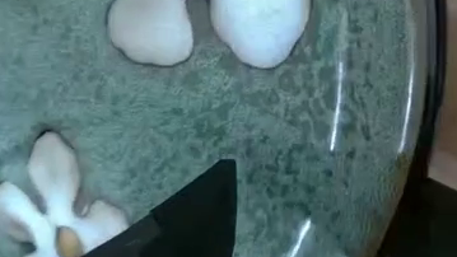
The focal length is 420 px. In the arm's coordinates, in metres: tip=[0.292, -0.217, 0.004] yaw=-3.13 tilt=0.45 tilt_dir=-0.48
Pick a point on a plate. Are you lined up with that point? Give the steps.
Plate: at (122, 70)
Spot straight below the gripper: (313, 177)
Error right in the picture ≈ -0.062 m
Error up in the picture ≈ 0.027 m
Picture right, in the arm's axes = (cos(yaw), sin(yaw)) = (cos(-3.13), sin(-3.13)) = (-1.000, -0.012)
Picture up, in the arm's axes = (-sin(yaw), cos(yaw)) = (0.012, -1.000)
Move = error right · picture right + error up · picture up = -0.062 · (-1.000, -0.012) + 0.027 · (0.012, -1.000) = (0.062, -0.026) m
Goal = tip + move = (0.292, -0.217) + (0.062, -0.026) = (0.354, -0.243) m
Distance to move = √(0.062² + (-0.026)²) = 0.067 m
Lined up (within 0.02 m)? 0.067 ≥ 0.02, so no
